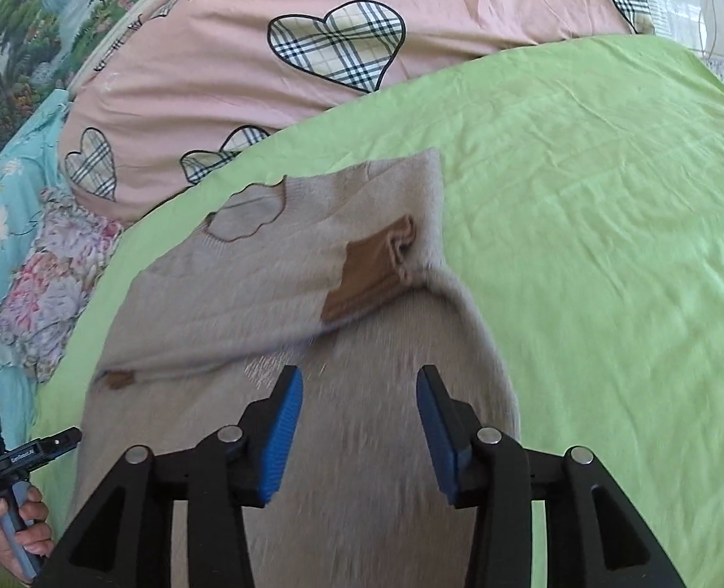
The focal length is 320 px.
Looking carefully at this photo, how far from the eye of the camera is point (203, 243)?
369 millimetres

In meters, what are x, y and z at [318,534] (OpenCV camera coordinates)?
(-0.022, 0.124, 0.133)

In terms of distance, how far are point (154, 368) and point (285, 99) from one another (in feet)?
1.45

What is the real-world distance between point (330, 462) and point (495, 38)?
1.846 ft

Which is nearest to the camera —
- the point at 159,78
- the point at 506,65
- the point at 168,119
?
the point at 506,65

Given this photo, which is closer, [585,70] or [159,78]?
[585,70]

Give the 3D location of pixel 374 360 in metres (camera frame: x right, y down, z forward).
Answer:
(0.008, 0.040, 0.192)

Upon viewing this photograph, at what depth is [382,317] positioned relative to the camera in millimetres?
212

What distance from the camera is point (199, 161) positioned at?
0.53 metres

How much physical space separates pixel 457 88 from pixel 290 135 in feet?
0.88

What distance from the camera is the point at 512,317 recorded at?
0.553 feet

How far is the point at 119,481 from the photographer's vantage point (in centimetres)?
5.2

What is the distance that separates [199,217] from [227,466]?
0.50 m

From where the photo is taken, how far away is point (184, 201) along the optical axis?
532mm

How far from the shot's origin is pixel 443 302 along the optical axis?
0.19m

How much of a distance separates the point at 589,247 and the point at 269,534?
263mm

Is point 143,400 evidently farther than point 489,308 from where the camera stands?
Yes

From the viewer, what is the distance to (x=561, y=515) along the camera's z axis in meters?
0.06

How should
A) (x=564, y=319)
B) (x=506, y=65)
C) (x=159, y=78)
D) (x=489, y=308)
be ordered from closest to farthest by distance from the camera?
(x=564, y=319), (x=489, y=308), (x=506, y=65), (x=159, y=78)

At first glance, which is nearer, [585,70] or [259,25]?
[585,70]

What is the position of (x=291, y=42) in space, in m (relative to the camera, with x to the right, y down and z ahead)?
(-0.107, -0.388, 0.381)

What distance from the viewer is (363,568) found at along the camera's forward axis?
4.29 inches

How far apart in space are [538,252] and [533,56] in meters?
0.39
